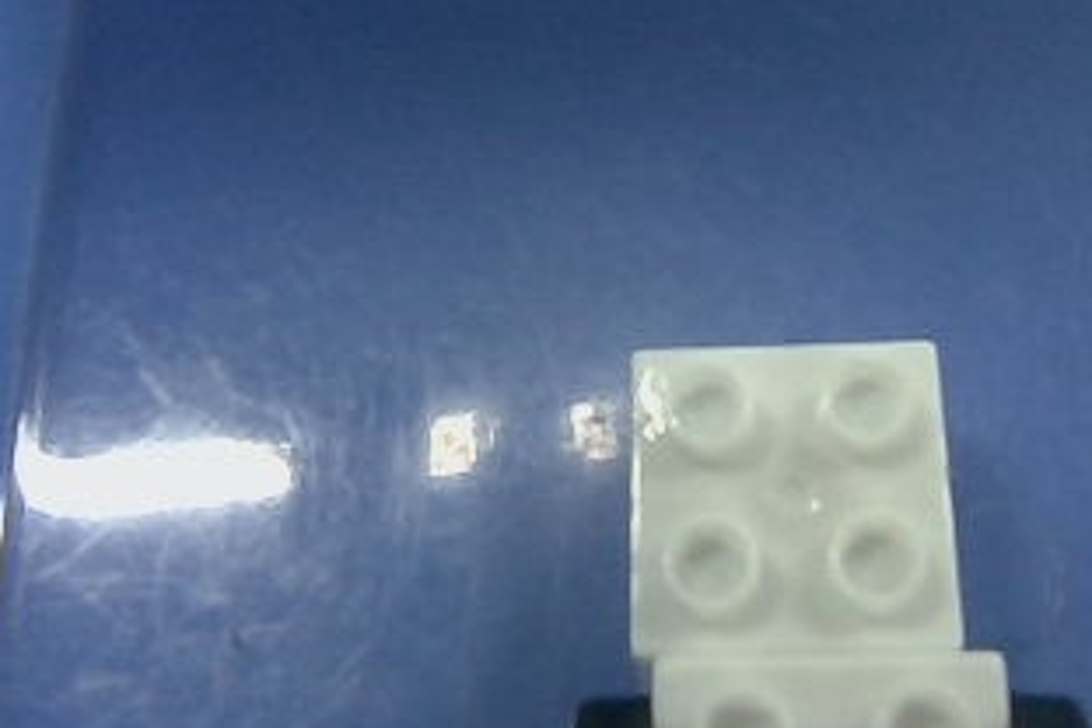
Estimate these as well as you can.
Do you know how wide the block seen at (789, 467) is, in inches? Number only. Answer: 1.2
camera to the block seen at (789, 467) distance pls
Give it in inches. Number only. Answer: 6.3
